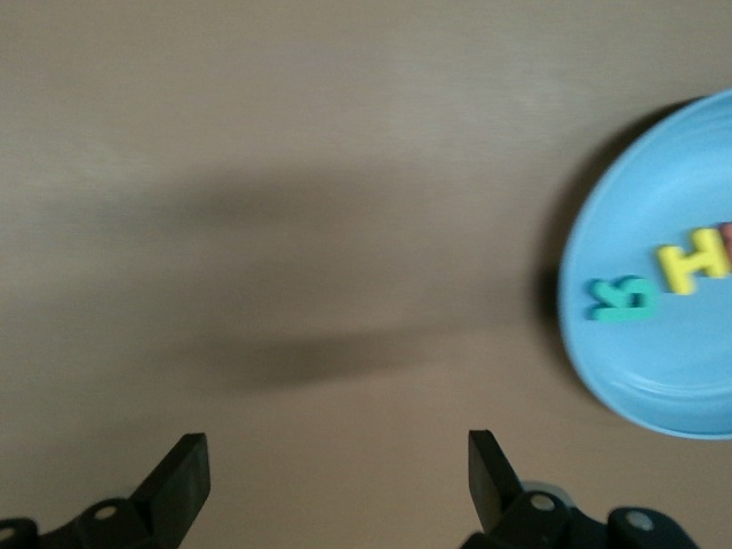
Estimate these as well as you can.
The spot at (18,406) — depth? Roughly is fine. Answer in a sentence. The camera sees the spot at (18,406) at a depth of 28 cm.
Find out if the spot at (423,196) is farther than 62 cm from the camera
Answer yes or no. no
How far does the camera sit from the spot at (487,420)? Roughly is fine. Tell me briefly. The depth at the spot at (487,420) is 28 cm.
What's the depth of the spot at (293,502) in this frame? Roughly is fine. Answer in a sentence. Looking through the camera, the spot at (293,502) is about 30 cm away.
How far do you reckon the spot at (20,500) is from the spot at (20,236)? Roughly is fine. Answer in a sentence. The actual distance between the spot at (20,500) and the spot at (20,236) is close to 19 cm.
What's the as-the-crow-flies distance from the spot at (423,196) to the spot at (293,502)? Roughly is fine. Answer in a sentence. As the crow flies, the spot at (423,196) to the spot at (293,502) is 22 cm.
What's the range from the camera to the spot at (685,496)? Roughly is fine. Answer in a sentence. From the viewpoint of this photo, the spot at (685,496) is 30 cm away.
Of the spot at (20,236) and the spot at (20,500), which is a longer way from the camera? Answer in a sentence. Between the spot at (20,236) and the spot at (20,500), the greater distance from the camera belongs to the spot at (20,500).
